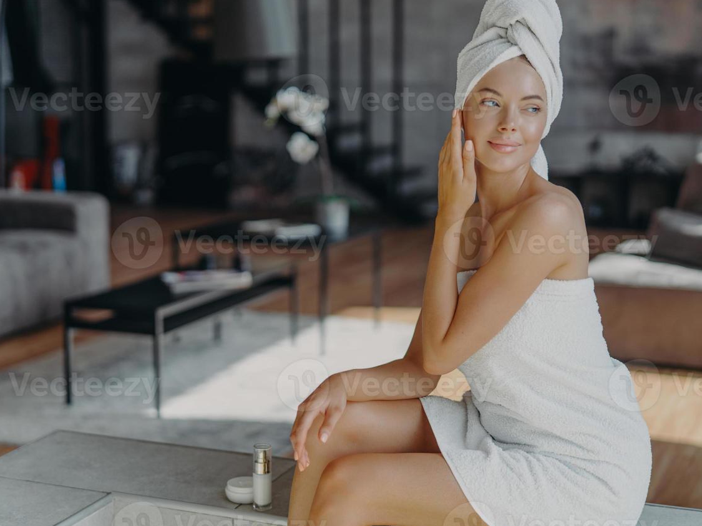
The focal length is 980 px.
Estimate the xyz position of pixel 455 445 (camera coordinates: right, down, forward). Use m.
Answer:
(0.18, 0.31, 1.67)

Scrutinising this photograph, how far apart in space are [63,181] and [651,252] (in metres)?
5.56

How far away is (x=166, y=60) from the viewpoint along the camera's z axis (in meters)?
9.11

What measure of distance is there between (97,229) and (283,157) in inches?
162

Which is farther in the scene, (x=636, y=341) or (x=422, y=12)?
(x=422, y=12)

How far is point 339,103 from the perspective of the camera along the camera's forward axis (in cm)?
873

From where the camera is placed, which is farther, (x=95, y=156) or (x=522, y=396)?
(x=95, y=156)

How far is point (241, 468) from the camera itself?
2.16 metres

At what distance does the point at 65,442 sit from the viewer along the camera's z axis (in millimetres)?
2327

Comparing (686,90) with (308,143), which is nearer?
(308,143)

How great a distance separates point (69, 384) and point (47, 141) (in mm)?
5343

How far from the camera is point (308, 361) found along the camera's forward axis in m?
4.10

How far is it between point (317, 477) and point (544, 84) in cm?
77

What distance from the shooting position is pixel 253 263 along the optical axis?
4201 millimetres

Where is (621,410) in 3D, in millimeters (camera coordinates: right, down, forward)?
(452, 247, 1648)

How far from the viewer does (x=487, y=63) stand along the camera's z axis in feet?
5.20

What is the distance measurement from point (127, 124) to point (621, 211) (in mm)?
4692

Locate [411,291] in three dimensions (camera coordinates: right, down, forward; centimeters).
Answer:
(34, 16, 556)

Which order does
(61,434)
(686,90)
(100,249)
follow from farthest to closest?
(686,90)
(100,249)
(61,434)

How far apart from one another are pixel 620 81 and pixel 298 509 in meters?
6.91

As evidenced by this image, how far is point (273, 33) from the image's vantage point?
4.96 meters

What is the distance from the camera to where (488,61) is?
159 cm

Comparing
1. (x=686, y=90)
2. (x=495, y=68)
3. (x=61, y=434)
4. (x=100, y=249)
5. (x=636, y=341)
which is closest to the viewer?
(x=495, y=68)
